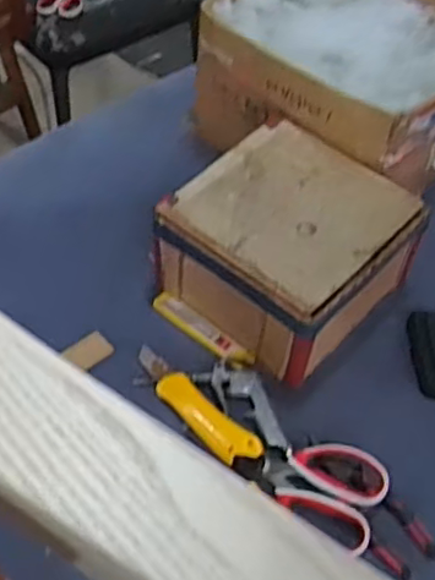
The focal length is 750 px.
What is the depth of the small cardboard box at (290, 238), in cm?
83.8
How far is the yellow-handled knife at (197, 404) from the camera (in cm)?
76.1
